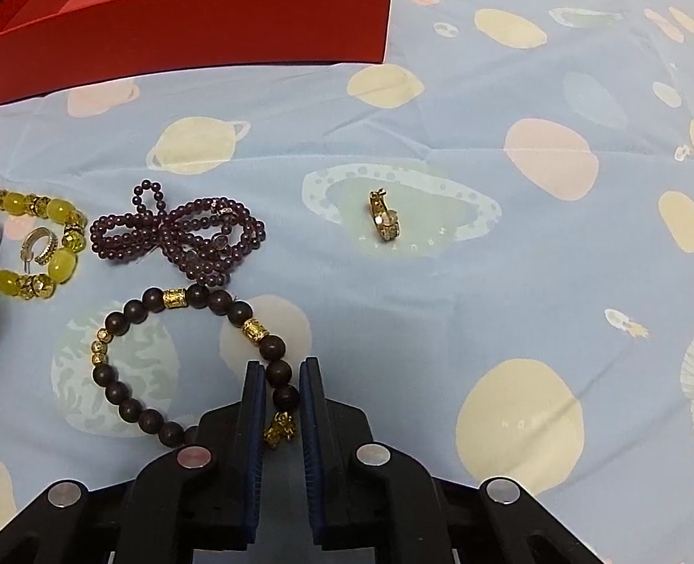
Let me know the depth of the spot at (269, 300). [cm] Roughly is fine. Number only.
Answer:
14
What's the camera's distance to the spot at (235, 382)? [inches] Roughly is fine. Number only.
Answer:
5
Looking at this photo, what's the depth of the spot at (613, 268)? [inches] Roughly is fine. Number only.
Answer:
6
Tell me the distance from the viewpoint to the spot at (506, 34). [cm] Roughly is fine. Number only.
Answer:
20
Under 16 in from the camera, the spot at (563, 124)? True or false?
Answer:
true
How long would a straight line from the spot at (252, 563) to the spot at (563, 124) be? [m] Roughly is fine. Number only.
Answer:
0.22
